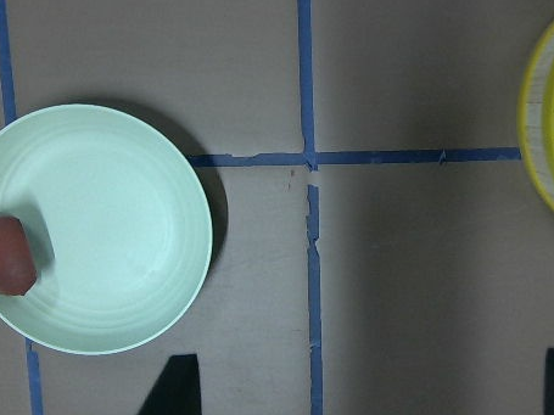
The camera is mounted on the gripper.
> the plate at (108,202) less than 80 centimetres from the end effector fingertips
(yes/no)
Yes.
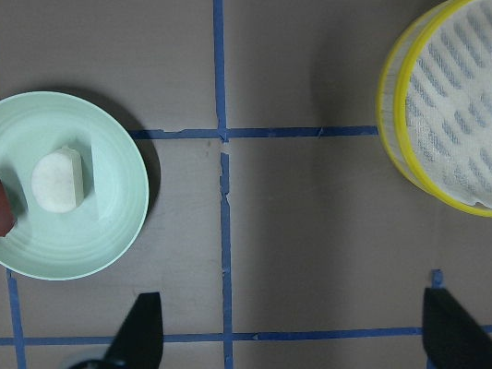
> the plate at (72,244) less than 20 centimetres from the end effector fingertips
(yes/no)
No.
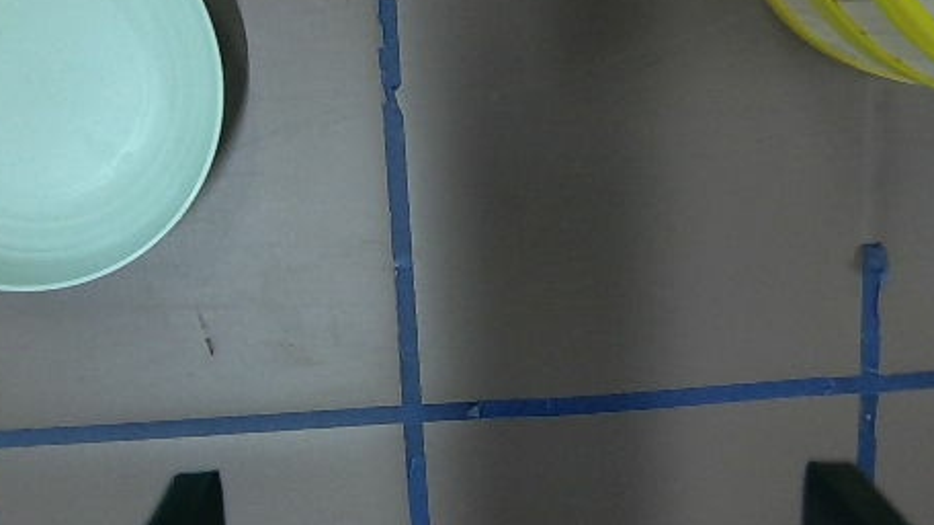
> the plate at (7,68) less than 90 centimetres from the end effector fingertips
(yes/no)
Yes.
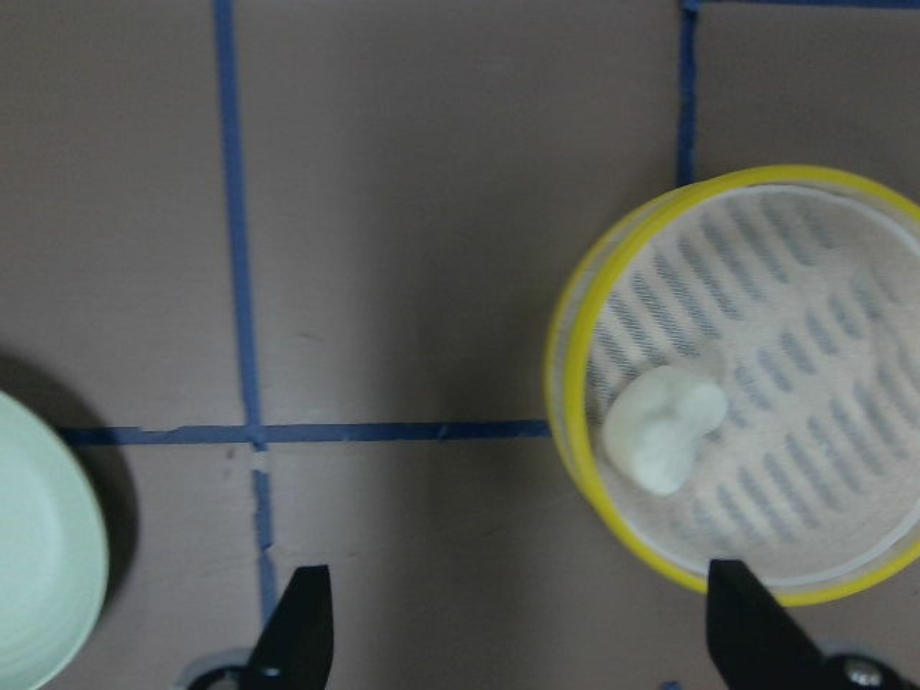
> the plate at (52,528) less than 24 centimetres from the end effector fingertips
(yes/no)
No.
